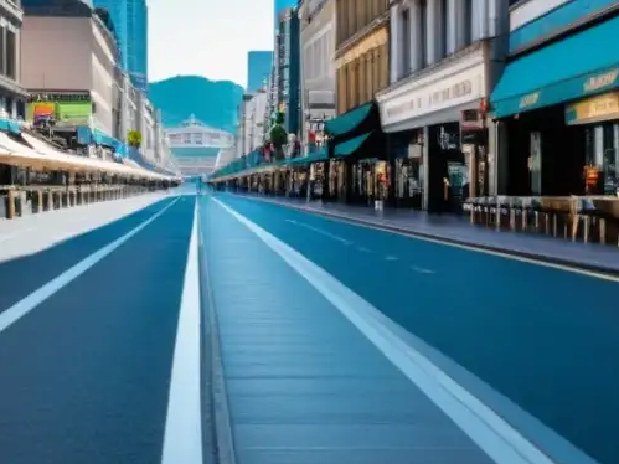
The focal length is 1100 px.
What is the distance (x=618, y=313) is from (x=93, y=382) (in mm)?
6899

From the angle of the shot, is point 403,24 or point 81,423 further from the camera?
point 403,24

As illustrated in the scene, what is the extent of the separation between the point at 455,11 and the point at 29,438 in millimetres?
38315

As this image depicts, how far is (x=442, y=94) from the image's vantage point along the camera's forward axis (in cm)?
4405

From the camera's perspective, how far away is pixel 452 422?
6.72 meters

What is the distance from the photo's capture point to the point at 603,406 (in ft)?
23.8

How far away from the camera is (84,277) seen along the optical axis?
16.8m

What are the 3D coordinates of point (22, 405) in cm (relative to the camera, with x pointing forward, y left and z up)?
(704, 185, -112)

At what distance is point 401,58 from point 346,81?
18.6 m

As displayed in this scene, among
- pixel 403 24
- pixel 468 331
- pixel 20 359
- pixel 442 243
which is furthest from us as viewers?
pixel 403 24

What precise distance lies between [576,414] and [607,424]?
0.95 ft

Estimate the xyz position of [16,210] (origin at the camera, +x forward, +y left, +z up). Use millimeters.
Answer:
(47463, 12836, 944)

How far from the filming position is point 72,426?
6476 millimetres

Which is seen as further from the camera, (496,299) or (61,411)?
(496,299)

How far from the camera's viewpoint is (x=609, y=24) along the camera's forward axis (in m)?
27.5

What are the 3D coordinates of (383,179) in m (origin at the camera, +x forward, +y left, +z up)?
(62.10, -4.15, 2.98)

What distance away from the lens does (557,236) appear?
2880cm

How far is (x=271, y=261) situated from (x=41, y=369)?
12959mm

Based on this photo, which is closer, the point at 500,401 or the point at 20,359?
the point at 500,401

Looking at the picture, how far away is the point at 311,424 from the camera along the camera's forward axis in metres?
6.65

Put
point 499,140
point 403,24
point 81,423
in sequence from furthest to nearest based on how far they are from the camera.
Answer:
point 403,24 → point 499,140 → point 81,423

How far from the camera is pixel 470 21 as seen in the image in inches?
1648

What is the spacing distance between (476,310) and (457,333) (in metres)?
2.03
